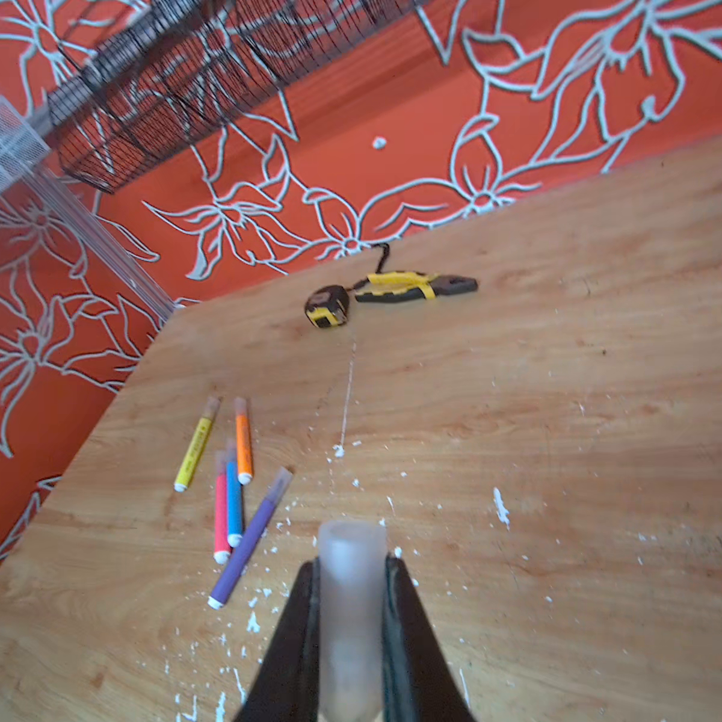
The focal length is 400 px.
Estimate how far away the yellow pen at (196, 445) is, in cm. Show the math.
Actual span: about 13.6 cm
Opposite edges: (179, 492), (215, 398)
Span in the image = sqrt((215 - 179)^2 + (492 - 398)^2) = 101 px
Distance from the camera = focal length * actual span / span in the image = 400 * 13.6 / 101 = 53.9 cm
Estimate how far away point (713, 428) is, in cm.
28.5
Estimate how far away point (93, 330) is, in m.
0.832
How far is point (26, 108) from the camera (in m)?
0.683
